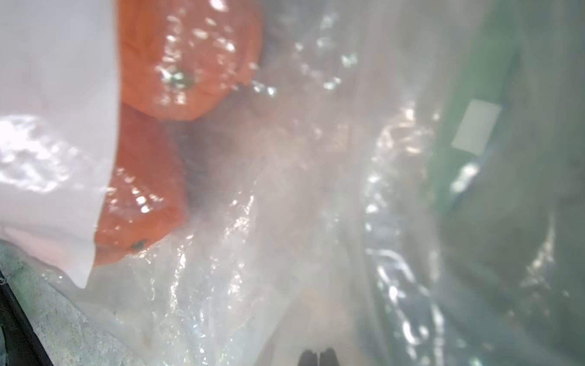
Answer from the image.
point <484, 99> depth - 8.3cm
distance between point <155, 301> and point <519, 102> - 19.1cm
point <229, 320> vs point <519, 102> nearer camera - Point <519, 102>
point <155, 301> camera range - 17.1cm
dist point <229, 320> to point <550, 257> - 12.6cm
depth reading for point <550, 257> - 7.6cm
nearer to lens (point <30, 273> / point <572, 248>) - Point <572, 248>
